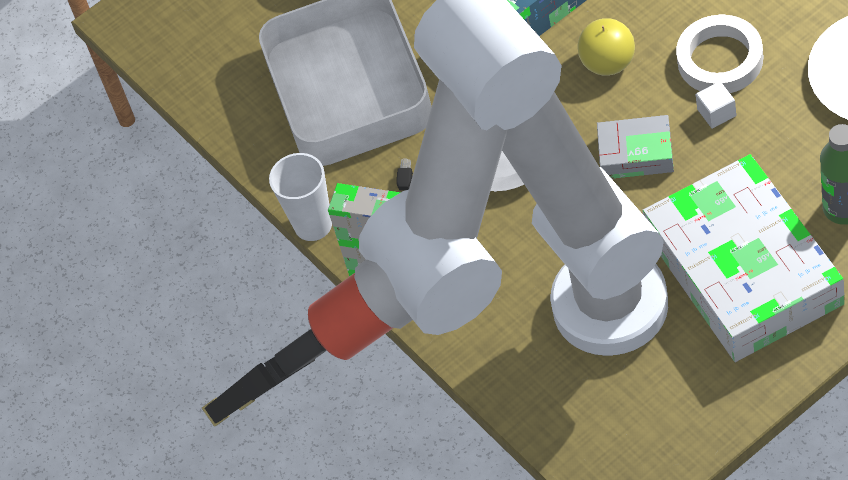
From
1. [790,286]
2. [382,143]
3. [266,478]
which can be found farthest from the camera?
[266,478]

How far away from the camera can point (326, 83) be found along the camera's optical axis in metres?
3.51

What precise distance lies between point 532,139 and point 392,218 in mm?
174

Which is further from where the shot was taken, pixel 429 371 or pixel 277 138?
pixel 277 138

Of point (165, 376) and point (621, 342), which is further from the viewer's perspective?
point (165, 376)

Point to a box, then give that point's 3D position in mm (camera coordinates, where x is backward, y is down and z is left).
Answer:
[635, 146], at (-3344, -116, -263)

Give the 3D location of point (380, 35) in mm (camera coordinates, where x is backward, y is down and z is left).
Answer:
(-3537, -269, 57)

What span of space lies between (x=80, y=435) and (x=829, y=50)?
1.42 m

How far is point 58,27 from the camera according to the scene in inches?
183.40

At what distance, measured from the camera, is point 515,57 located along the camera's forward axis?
269.0cm

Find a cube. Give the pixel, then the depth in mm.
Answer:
[716, 104], 3354 mm

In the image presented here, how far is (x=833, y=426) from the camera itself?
4006 millimetres

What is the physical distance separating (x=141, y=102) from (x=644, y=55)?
132.3 cm

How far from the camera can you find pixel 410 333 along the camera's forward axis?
328.1 cm

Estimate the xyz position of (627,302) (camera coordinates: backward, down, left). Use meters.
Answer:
(-3.188, 0.074, -0.241)

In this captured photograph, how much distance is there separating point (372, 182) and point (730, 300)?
51.2 centimetres

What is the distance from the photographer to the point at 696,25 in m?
3.44

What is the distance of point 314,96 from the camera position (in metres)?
3.50

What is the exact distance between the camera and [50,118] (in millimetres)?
4551
